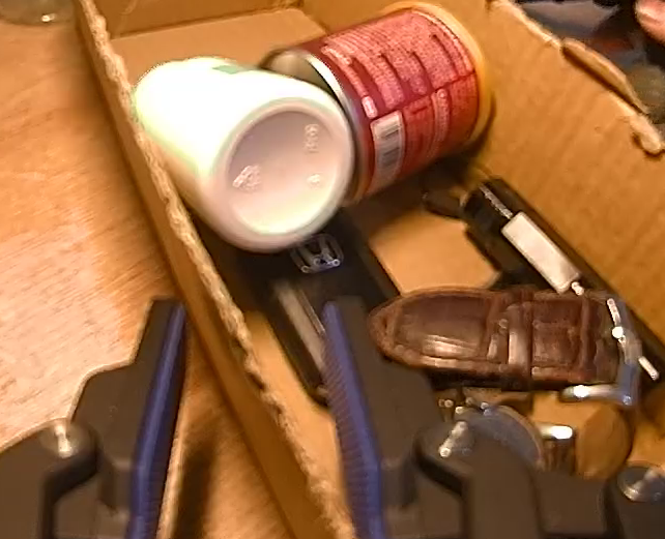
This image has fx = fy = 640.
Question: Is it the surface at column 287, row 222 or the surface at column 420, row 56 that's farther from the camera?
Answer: That would be the surface at column 420, row 56.

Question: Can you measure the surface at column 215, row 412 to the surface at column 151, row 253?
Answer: Estimated: 2 inches.

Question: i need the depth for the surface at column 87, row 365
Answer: The surface at column 87, row 365 sits about 6 inches away.

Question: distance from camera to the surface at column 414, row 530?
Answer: 3 inches, roughly.

